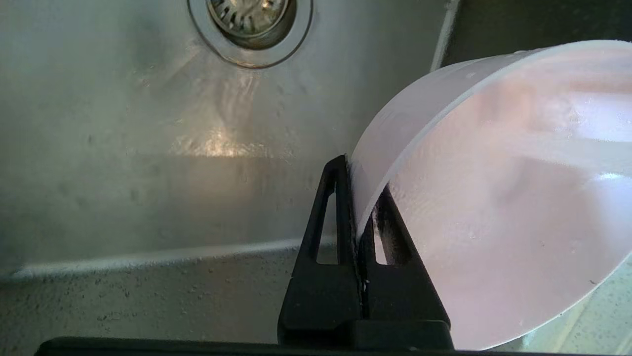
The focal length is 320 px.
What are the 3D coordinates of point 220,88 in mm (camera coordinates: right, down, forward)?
(-95, -93, 316)

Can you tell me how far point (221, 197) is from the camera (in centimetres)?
35.6

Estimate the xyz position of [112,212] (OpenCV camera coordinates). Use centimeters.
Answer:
(-20.0, 2.9, 31.2)

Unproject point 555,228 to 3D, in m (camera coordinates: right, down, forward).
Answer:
(0.133, 0.026, 0.178)

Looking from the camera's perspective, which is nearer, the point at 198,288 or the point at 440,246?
the point at 440,246

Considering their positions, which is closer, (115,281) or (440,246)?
(440,246)

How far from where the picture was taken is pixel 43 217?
0.285 m

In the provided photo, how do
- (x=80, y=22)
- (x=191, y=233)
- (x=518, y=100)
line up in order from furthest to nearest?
(x=191, y=233)
(x=80, y=22)
(x=518, y=100)

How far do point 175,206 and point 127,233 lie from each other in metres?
0.051

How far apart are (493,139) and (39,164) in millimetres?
345

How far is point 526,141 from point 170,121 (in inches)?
11.38

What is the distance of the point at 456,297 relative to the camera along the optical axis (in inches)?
7.09

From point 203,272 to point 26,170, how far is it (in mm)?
179

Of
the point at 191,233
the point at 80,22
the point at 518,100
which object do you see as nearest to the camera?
the point at 518,100

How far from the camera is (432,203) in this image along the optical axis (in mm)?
179

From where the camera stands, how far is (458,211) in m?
0.185

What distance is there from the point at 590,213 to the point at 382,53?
0.283 metres

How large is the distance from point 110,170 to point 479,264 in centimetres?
31.5

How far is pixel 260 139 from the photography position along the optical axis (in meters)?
0.355

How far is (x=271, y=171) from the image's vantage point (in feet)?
1.230

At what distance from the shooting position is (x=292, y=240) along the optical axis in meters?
0.408

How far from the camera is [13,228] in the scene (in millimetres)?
277

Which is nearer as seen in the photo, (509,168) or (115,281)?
(509,168)
